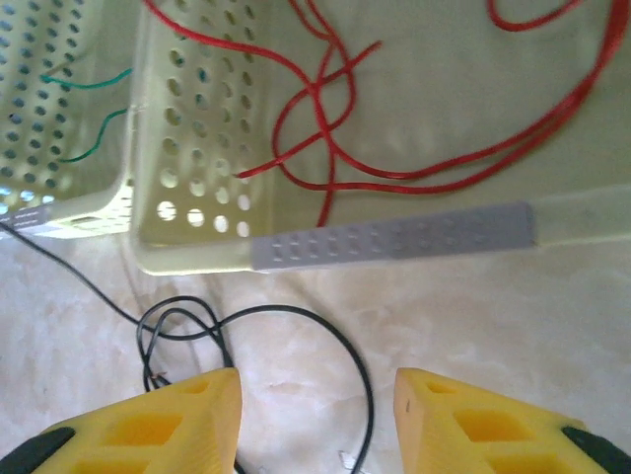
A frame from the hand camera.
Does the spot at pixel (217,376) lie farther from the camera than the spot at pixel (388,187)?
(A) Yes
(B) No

(B)

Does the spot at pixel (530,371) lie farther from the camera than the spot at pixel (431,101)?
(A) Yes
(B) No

(B)

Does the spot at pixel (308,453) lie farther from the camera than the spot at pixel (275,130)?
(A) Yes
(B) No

(B)

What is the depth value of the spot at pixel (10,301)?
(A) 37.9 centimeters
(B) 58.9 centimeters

(A)

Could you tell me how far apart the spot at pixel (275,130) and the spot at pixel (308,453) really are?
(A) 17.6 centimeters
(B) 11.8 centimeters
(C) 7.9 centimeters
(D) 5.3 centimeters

(A)

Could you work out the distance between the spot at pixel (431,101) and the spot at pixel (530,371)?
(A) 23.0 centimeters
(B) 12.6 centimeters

(B)

